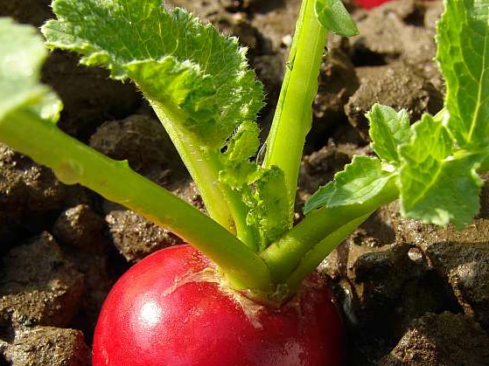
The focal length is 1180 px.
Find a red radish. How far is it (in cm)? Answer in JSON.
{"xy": [215, 361], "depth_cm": 14.3}
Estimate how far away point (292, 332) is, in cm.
14.6
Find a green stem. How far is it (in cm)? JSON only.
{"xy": [134, 196], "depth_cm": 13.2}
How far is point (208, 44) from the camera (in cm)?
15.0
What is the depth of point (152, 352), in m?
0.15
